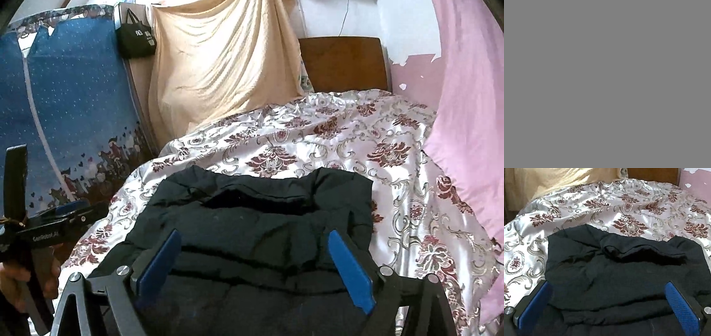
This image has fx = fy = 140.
How far does the dark navy garment at [626, 272] lie from the point of view of this shot, in cm? Round it. Format: JSON
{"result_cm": 29}
Looking at this photo, what's the depth of the floral bedspread at [628, 211], in cm? Round it. Format: JSON
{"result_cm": 70}
Tell me how far into the scene point [525, 249] sits, measured from the camera. [cm] Round it. Format: JSON
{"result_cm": 37}
What's the distance to point [581, 169] from the camera position, in cm? Round it. Format: JSON
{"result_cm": 97}
Find which of point [559, 291] and point [598, 330] lies farther from the camera. Format: JSON
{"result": "point [559, 291]"}
How far is point [598, 330] to point [522, 229], in cm? Round it. Format: JSON
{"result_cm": 42}
Which one is deeper in the image, point [663, 205] or point [522, 229]? Format: JSON
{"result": "point [663, 205]"}
Estimate the camera's range to point [629, 198]. [cm] Round it. Format: JSON
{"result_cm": 89}
